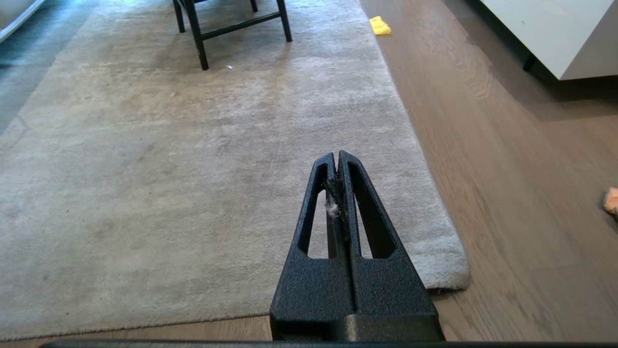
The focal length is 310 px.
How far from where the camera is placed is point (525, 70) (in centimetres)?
121.1

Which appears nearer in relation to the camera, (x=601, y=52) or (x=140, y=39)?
(x=601, y=52)

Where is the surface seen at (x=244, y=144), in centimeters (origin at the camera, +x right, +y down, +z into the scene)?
(-21.2, -12.1, 101.6)

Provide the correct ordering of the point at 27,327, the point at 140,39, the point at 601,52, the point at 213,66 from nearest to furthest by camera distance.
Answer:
the point at 27,327 → the point at 601,52 → the point at 213,66 → the point at 140,39

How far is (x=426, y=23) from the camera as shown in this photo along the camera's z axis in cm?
146.6

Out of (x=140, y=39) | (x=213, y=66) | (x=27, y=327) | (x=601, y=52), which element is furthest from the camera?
(x=140, y=39)

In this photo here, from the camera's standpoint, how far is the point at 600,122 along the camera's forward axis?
3.350ft

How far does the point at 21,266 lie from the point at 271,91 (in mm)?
904

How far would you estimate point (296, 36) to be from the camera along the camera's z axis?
56.05 inches

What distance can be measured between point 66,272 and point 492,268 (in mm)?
1052

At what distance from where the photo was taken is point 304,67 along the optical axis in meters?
1.263

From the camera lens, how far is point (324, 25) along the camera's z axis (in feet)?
4.849

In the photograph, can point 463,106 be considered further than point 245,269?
Yes

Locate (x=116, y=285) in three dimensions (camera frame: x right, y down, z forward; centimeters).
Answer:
(-47.1, 25.3, 75.2)

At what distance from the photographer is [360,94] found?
1.151m

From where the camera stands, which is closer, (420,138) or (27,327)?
(27,327)

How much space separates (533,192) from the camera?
864 millimetres

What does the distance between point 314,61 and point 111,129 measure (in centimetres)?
81.0

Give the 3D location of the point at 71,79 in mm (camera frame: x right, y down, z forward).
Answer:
(-993, -424, 1279)

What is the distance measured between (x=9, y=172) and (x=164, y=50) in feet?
2.470

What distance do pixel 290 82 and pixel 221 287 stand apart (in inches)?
31.65

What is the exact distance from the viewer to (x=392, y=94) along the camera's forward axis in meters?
1.140

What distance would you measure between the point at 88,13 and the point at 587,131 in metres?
2.309
